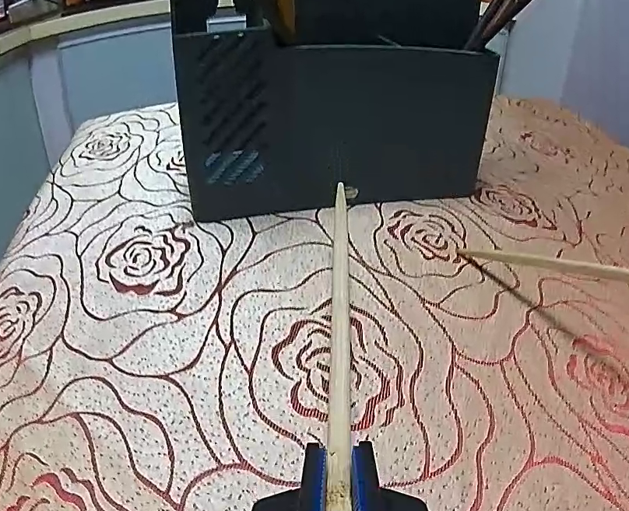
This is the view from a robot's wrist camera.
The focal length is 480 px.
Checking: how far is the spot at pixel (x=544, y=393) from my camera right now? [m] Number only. 0.198
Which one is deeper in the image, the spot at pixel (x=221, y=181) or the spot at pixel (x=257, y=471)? spot at pixel (x=221, y=181)
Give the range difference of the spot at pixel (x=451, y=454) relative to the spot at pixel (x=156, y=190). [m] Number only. -0.184
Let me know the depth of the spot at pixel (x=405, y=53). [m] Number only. 0.276
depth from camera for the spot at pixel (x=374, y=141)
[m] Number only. 0.309
